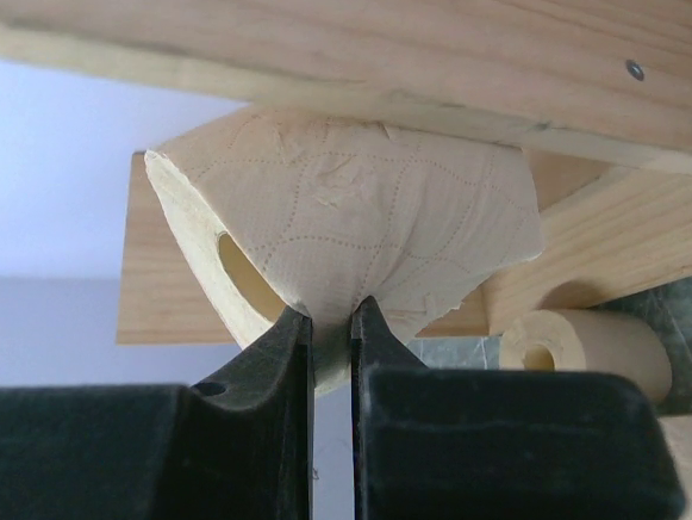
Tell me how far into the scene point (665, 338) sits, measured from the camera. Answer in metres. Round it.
It's roughly 0.43 m from the lens.
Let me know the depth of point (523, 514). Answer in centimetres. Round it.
3 cm or so.
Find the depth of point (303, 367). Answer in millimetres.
About 87 mm from the camera.
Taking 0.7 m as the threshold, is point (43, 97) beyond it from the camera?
no
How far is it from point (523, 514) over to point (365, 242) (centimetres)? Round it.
About 11 cm.
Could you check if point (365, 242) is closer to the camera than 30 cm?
yes
